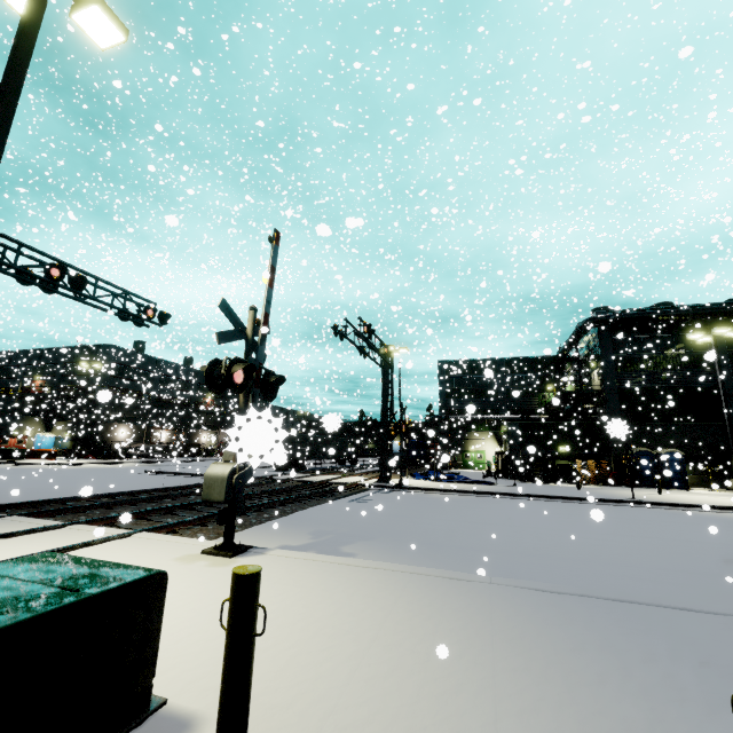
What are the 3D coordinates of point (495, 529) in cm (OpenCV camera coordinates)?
(407, 515, 1157)

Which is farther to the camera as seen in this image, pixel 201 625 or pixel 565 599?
pixel 565 599

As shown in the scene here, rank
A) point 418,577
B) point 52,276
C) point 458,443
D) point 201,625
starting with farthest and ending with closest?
point 458,443
point 52,276
point 418,577
point 201,625

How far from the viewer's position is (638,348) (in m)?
31.9

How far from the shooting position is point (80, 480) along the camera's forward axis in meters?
21.8

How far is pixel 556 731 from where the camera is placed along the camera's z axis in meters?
2.82

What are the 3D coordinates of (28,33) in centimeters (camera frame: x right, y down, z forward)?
(-528, -519, 572)

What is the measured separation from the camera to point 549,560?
835 centimetres

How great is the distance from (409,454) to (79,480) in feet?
73.1

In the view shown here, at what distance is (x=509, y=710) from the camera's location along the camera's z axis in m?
3.02

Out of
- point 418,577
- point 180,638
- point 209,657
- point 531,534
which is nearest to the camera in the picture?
point 209,657

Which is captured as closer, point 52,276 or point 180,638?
point 180,638

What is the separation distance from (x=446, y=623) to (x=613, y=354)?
34.7 metres

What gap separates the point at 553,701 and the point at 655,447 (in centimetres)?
3477

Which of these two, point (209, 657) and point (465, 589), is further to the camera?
point (465, 589)

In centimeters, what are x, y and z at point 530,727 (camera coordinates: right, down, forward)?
(128, 281, 285)

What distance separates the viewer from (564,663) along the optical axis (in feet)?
12.2

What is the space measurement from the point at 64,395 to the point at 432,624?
56.5 meters

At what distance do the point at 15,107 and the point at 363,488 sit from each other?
804 inches

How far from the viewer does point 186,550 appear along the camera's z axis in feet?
23.9

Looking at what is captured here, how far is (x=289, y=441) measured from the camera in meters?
38.1

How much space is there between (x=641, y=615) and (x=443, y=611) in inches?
106

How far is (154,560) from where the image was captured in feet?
21.6
